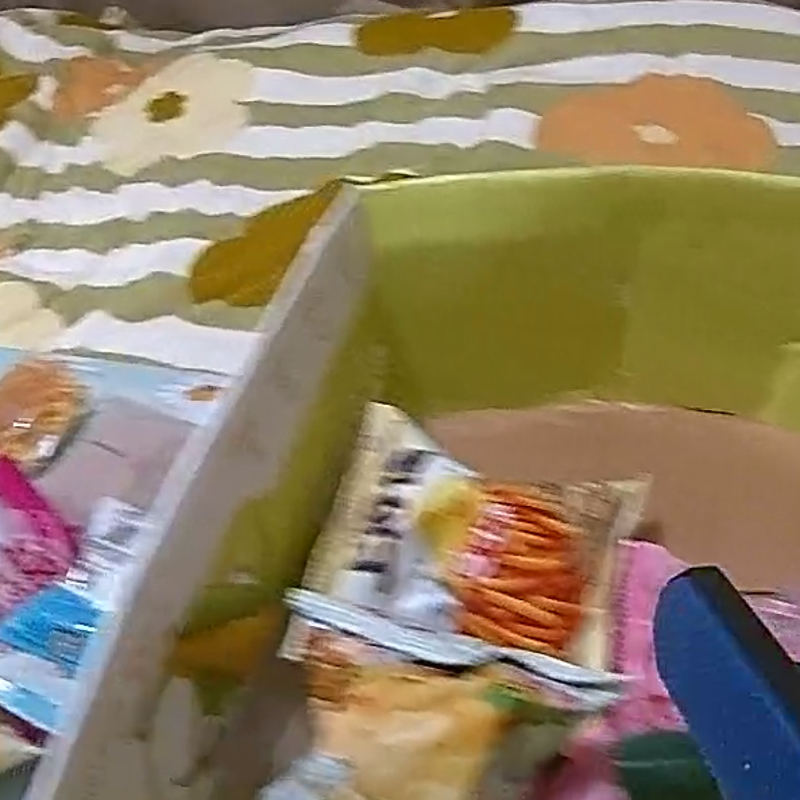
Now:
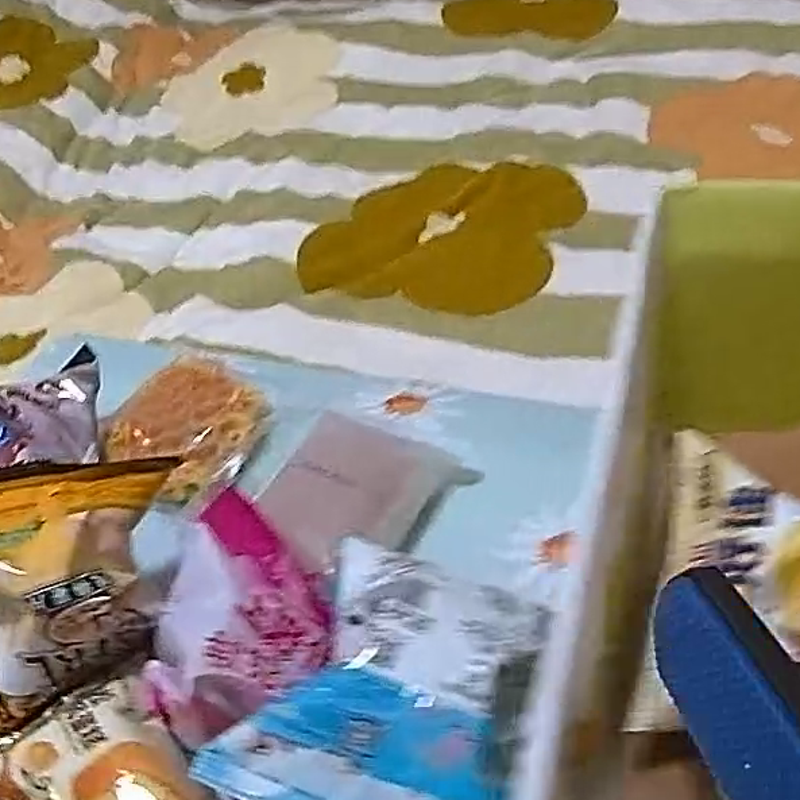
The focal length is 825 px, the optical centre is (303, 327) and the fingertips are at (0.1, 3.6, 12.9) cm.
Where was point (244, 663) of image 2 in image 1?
[4, 591]
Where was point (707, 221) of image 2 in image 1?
[403, 210]
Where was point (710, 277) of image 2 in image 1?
[416, 263]
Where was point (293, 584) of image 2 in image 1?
[57, 534]
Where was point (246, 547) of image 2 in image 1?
[20, 501]
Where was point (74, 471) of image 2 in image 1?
out of view
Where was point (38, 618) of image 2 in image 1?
out of view
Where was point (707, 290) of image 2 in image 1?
[415, 276]
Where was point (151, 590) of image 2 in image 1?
out of view
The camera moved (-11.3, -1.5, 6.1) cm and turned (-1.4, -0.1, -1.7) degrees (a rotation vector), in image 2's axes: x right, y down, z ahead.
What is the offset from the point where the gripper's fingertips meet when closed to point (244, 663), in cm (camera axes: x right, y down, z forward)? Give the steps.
In image 1: (4, 591)
Lens distortion: too large to triangulate
Depth: about 26.9 cm
Right of the camera: about -2.0 cm
Down from the camera: about 11.6 cm
From the fingertips = (right, down, depth) - fingertips = (-2.0, 11.6, 26.9) - (0.1, 3.6, 12.9) = (-2.1, 8.0, 14.0) cm
Between the fingers? no
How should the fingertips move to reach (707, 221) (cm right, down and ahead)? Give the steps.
In image 1: (403, 210)
Lens distortion: too large to triangulate
Depth: about 29.6 cm
Right of the camera: about 16.0 cm
Down from the camera: about -4.2 cm
From the fingertips = (right, down, depth) - fingertips = (16.0, -4.2, 29.6) - (0.1, 3.6, 12.9) = (15.9, -7.8, 16.7) cm
Between the fingers? no
